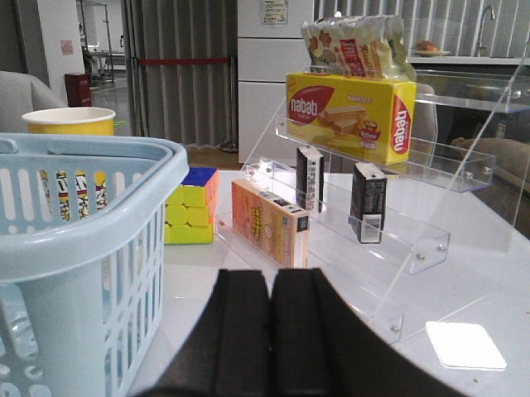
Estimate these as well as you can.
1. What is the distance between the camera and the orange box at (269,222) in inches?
20.3 inches
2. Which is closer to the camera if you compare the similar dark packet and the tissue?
the tissue
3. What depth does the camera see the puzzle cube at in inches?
22.2 inches
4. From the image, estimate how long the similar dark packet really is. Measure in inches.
3.1 inches
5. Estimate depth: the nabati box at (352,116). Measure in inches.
19.1 inches
